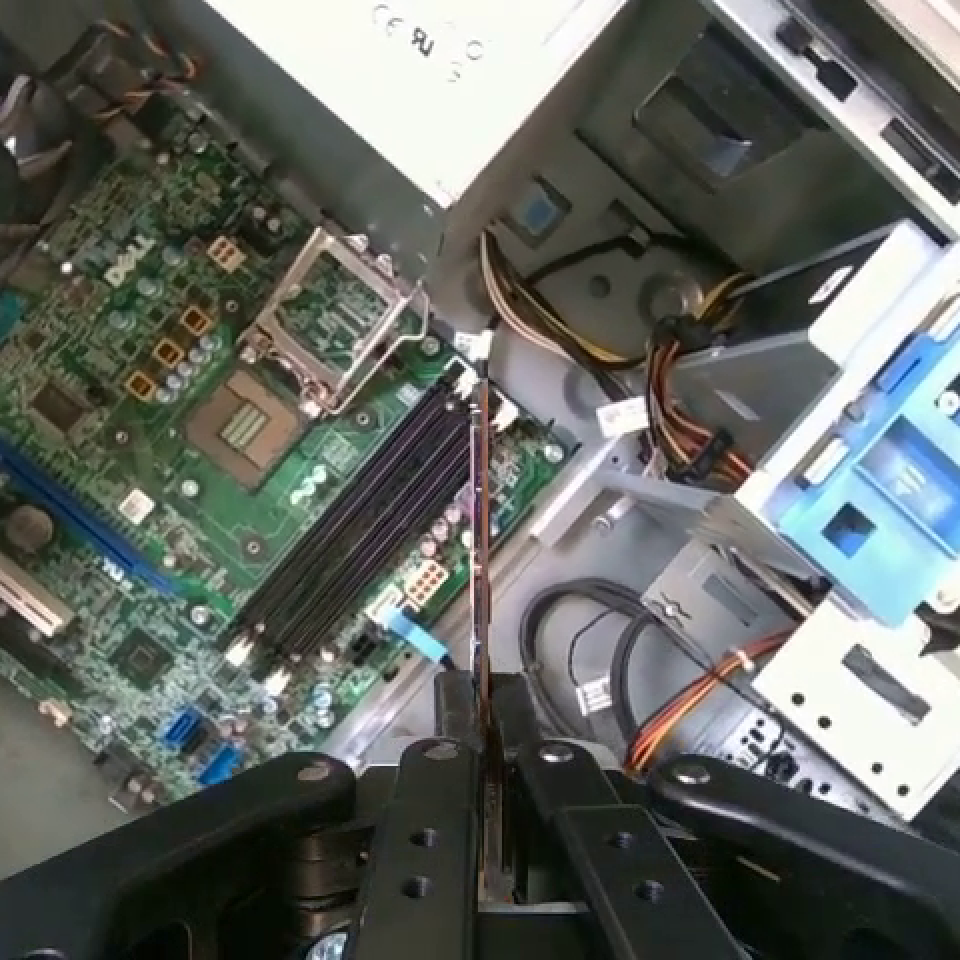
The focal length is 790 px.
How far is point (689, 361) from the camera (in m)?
0.297
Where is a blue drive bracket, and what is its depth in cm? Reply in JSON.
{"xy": [959, 411], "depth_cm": 20.5}
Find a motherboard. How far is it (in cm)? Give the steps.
Pixel: (187, 461)
Opposite edges: (15, 683), (383, 270)
Size in pixels = sqrt((383 - 15)**2 + (683 - 270)**2) = 553 px
Actual size ~ 24.6 cm
Distance from the camera = focal length * actual size / size in pixels = 790 * 24.6 / 553 = 35.1 cm
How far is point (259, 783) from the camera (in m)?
0.107
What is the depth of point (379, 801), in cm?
11.4
